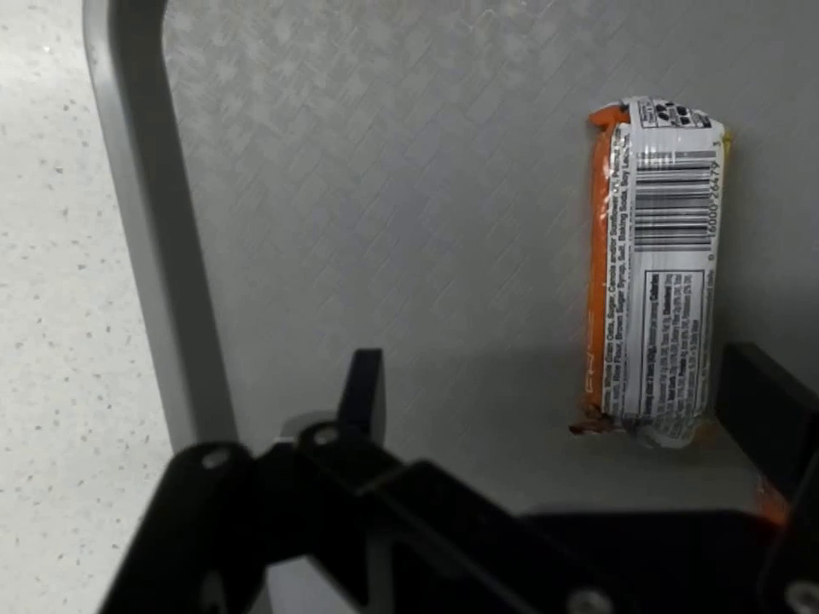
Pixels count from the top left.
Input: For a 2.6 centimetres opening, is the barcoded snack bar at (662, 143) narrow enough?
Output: no
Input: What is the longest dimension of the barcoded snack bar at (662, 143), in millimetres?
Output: Around 121 millimetres, longest side.
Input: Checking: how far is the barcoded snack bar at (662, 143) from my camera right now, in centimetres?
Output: 19.9 centimetres from the camera.
